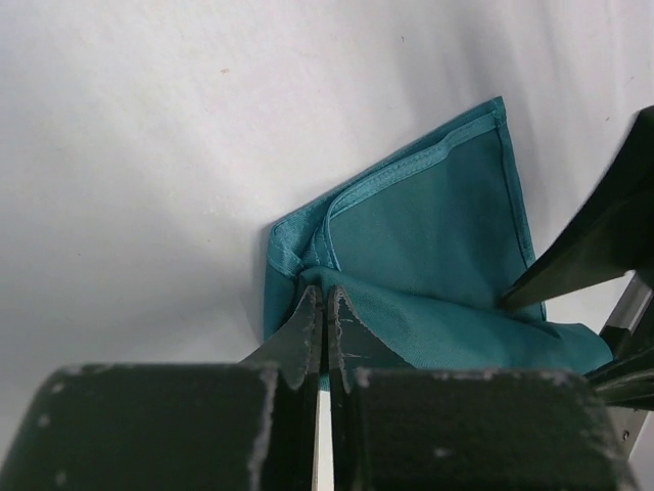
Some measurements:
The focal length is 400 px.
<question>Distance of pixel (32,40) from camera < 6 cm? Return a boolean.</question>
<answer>False</answer>
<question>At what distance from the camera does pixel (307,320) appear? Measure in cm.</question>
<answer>10.7 cm</answer>
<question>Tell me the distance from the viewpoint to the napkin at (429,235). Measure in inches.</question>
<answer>7.7 in</answer>
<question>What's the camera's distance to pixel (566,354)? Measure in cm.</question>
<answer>23.2 cm</answer>
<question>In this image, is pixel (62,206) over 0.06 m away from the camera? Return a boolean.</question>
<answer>True</answer>
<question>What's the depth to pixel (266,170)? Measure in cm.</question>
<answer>14.3 cm</answer>
